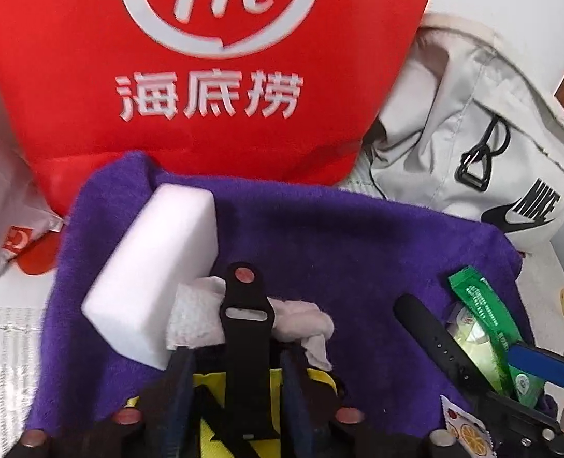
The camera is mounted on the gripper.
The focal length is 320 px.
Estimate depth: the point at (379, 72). Approx. 16.9 centimetres
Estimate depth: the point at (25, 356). Approx. 12.6 centimetres
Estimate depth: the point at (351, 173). Approx. 29.4 centimetres
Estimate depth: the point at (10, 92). Approx. 10.7 centimetres
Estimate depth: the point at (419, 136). Approx. 23.2 centimetres
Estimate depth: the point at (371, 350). Approx. 18.5 centimetres
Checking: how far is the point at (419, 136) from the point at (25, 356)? Approx. 31.2 centimetres
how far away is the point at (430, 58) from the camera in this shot Approx. 19.6 centimetres
